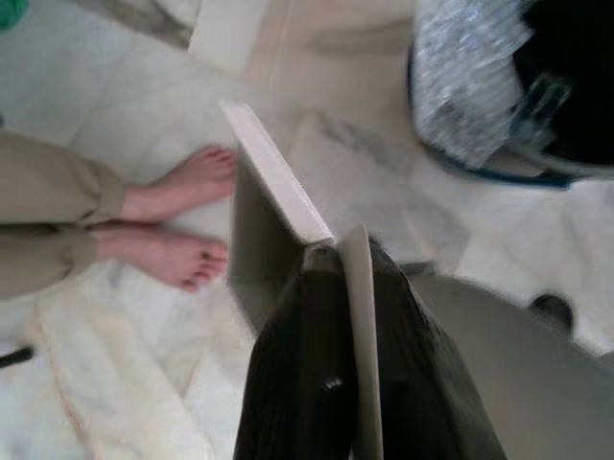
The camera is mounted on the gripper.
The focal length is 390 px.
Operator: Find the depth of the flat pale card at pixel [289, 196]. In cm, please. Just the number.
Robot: 11.1
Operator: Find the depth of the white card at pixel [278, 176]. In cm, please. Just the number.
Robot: 11.6
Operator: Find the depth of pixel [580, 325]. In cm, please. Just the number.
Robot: 61.6
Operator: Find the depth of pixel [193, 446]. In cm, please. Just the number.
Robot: 68.4
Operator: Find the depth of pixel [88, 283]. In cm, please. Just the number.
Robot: 70.8
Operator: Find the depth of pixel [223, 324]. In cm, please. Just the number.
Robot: 67.7
